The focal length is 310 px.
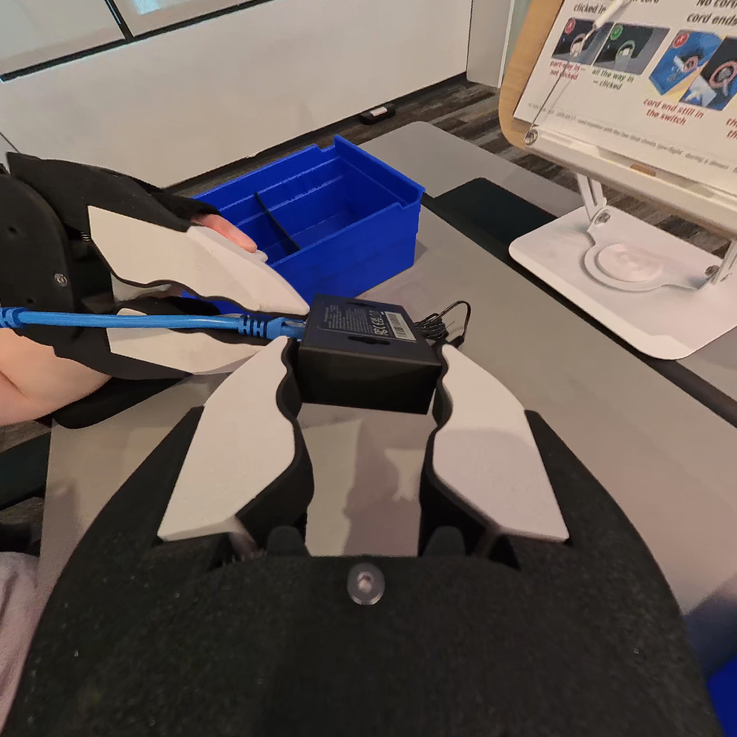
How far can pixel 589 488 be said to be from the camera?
0.068 meters

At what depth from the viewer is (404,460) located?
28.2 cm

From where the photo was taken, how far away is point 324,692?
3.8cm

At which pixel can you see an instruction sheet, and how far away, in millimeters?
(638, 60), 224 millimeters

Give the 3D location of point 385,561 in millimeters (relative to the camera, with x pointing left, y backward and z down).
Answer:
(-3, -52, 32)

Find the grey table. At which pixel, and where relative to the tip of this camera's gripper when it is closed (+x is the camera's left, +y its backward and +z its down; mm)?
(558, 399), offset (-180, -149, 39)

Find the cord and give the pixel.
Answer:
(139,320)

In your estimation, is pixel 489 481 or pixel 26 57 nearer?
pixel 489 481

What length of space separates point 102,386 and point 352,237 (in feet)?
1.102

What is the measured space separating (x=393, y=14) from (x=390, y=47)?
166 millimetres

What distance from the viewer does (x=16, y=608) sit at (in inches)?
11.92

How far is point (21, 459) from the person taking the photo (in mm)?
464

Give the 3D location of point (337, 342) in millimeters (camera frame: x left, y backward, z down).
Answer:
(12, -117, -10)

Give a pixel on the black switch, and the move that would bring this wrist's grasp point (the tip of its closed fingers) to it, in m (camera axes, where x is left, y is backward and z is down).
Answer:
(367, 359), offset (0.000, 0.030, 0.007)

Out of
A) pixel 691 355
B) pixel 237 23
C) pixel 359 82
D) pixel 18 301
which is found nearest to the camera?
pixel 18 301

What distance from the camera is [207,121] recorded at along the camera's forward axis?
7.063 ft

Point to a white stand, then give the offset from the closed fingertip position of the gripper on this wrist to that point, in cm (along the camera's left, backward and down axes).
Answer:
(638, 279), offset (-29.8, -19.8, -8.8)

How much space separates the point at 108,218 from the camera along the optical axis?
12.4cm

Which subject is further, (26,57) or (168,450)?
(26,57)

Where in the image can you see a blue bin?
[331, 215]

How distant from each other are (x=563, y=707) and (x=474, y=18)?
384.4 centimetres

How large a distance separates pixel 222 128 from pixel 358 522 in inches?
113.79

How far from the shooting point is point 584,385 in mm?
295
